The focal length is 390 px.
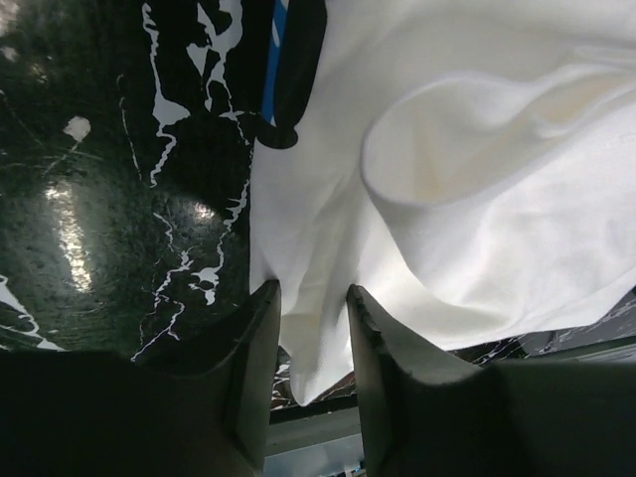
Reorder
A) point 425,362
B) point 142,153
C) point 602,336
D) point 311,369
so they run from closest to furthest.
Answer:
1. point 425,362
2. point 142,153
3. point 311,369
4. point 602,336

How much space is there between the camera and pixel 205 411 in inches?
2.30

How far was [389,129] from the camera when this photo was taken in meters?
0.11

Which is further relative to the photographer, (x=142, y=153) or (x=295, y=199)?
(x=295, y=199)

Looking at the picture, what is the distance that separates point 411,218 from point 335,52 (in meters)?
0.06

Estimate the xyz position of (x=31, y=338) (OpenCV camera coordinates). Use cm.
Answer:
(-11.1, 3.7, 14.7)

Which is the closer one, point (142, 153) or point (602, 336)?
point (142, 153)

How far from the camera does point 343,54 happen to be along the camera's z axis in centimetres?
8.9

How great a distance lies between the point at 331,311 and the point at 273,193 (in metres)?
0.05

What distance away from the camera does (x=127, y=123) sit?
0.300 ft

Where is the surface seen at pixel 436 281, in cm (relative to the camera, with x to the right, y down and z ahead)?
(4.6, 1.6, 15.3)

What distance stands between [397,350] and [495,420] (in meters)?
0.04

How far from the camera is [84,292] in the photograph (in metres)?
0.14

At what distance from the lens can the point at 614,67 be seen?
10.8 cm

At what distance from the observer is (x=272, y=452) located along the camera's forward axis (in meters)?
0.43

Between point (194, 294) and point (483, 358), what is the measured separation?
0.32 meters

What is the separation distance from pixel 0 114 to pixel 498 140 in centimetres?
12.5

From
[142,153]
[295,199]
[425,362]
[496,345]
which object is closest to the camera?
[425,362]

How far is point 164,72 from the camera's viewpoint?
0.09 meters

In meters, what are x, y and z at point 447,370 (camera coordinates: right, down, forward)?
(0.022, 0.022, 0.065)

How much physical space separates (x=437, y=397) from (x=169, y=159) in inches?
3.45

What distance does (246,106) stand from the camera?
0.318 ft
